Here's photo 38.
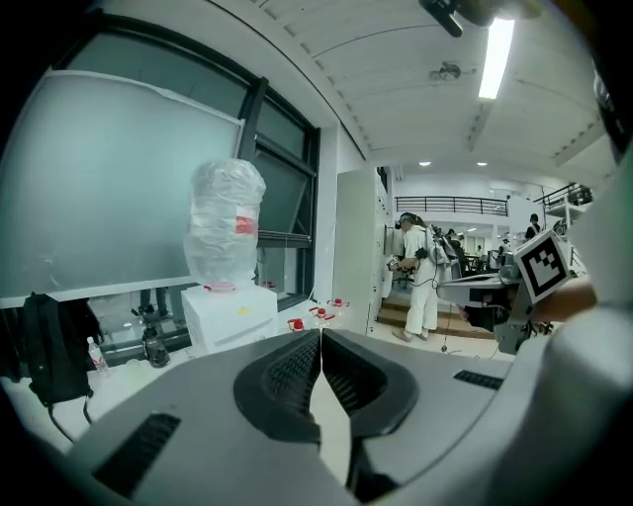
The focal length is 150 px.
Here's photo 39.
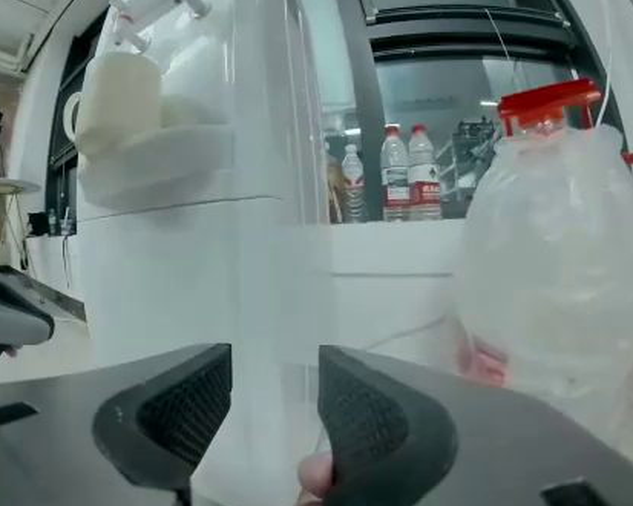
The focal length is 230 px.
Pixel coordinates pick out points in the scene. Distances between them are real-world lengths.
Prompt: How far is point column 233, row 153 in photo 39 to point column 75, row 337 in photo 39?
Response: About 99 cm.

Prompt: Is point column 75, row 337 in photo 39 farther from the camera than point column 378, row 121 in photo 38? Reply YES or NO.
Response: NO.

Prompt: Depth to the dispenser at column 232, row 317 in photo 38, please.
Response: About 42 cm.

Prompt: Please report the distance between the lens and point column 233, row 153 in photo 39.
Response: About 15 cm.

